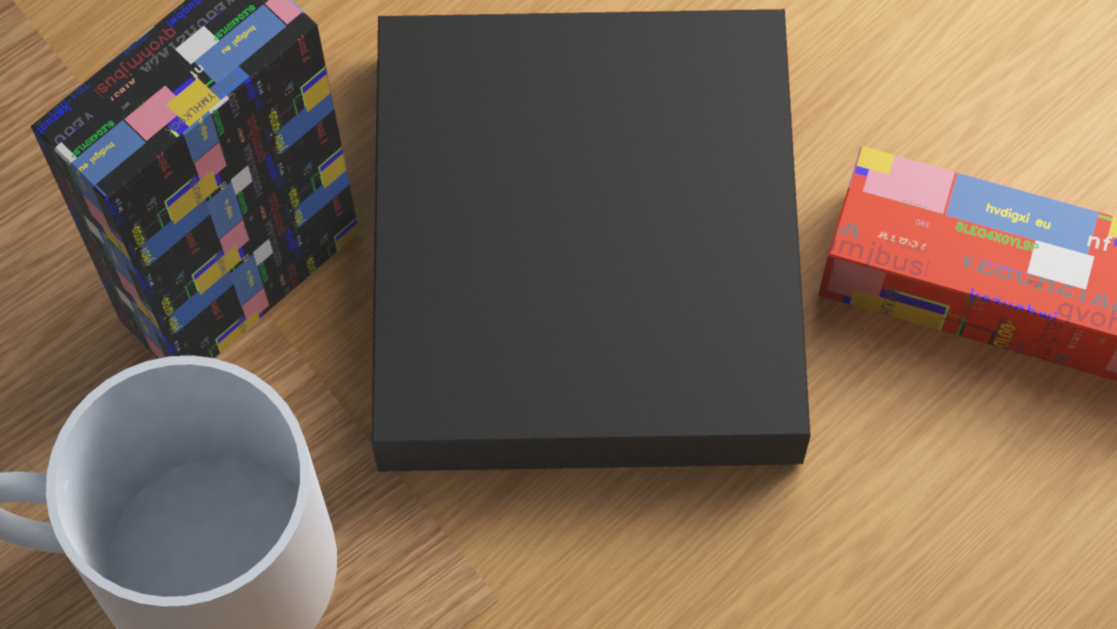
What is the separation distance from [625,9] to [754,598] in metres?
0.243

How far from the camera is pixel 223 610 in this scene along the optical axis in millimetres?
760

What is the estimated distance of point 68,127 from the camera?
73.9 centimetres

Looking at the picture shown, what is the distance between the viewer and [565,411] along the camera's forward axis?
2.748ft

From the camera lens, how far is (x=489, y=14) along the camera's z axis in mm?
900

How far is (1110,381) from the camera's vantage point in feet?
2.872

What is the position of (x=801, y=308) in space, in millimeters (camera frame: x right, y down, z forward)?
(87, -2, 852)

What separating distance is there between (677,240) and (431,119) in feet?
0.337

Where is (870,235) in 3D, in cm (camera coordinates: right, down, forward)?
(11.2, -2.8, 85.7)

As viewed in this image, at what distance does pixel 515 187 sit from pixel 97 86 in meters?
0.182

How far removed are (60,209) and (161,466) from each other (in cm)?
11.7

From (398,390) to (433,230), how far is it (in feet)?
0.206

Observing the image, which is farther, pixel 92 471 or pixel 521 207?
pixel 521 207

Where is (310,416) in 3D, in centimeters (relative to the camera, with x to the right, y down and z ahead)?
(-9.1, 3.7, 87.1)

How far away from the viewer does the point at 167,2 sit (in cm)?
93.9

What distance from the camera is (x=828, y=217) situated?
2.958ft

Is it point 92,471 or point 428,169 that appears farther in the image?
point 428,169

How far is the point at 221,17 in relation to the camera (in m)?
0.754

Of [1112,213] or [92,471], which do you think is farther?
[1112,213]

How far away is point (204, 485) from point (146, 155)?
0.539ft

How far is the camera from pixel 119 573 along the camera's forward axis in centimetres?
84.4
